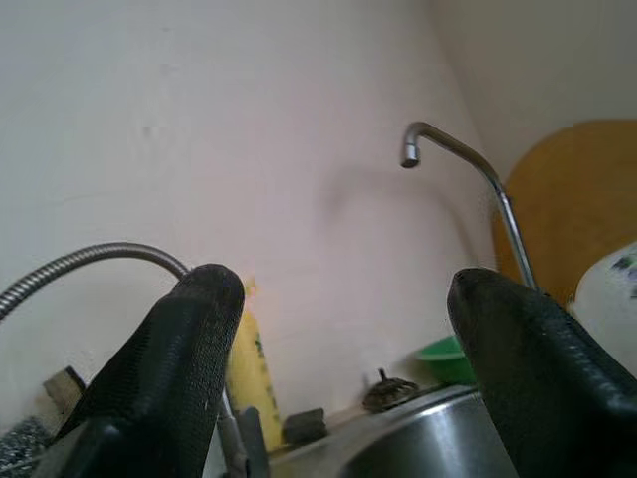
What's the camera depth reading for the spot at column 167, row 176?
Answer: 52.7 centimetres
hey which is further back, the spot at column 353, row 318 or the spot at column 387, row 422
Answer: the spot at column 353, row 318
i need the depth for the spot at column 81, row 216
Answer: 47.8 centimetres
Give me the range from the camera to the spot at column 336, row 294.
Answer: 56.5 centimetres
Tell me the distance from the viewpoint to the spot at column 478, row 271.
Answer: 9.7 centimetres
